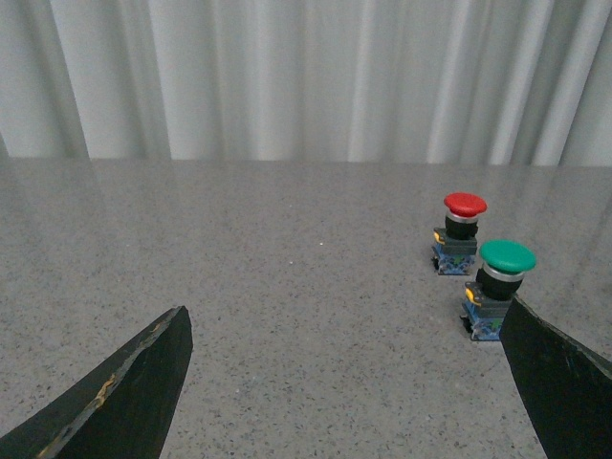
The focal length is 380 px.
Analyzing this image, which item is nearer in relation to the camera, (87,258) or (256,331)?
(256,331)

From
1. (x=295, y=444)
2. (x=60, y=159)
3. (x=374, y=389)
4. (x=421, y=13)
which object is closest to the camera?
(x=295, y=444)

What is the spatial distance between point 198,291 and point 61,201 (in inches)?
12.50

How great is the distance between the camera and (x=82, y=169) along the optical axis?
0.653 metres

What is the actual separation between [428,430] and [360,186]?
403 mm

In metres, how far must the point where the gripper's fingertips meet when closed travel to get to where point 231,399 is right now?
0.184

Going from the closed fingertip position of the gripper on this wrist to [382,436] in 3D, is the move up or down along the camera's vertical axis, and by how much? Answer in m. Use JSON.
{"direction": "down", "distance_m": 0.101}

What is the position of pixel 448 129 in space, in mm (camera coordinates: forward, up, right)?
(663, 184, 248)

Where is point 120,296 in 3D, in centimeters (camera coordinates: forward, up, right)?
(34.7, -5.6, -16.9)

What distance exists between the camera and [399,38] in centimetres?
61.0

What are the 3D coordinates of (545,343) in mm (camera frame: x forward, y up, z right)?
(83, -24, 53)

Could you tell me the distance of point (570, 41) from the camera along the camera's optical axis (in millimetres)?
592

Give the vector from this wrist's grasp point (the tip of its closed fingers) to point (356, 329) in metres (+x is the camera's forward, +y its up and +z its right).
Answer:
(0.210, -0.056, 0.032)

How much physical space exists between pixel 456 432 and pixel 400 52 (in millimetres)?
575

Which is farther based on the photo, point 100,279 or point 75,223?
point 75,223

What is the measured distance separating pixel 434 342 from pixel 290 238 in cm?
20.2

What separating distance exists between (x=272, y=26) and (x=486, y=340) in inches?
21.20

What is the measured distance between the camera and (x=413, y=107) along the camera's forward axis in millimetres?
658

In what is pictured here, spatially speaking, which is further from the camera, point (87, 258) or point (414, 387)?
point (87, 258)

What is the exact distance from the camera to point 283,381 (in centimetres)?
26.6

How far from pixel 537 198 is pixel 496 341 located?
345 millimetres

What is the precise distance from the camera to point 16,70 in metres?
0.626

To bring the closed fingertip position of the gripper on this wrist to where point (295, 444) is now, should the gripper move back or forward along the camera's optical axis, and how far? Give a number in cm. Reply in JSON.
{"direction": "forward", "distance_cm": 12.4}

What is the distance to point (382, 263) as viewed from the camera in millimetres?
397

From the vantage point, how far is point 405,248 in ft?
1.394

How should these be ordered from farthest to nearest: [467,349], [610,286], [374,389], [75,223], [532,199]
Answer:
[532,199] > [75,223] > [610,286] > [467,349] > [374,389]

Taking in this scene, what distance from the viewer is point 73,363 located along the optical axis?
278 millimetres
